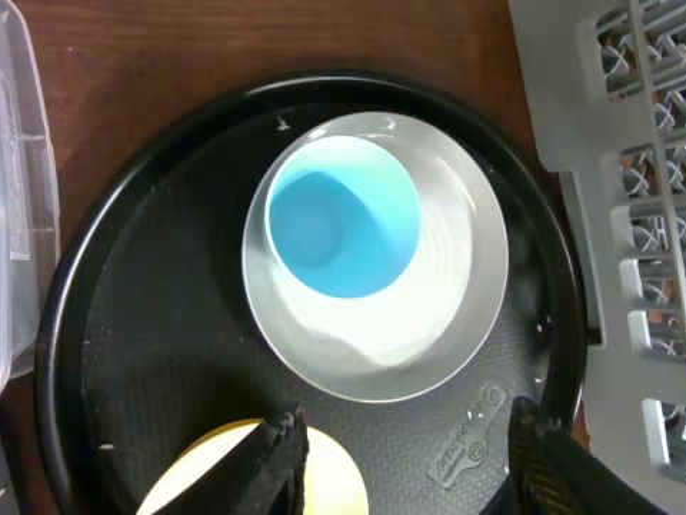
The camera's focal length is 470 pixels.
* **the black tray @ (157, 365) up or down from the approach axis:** down
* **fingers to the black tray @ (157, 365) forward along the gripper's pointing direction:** 0.14 m
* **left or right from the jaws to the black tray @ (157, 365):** left
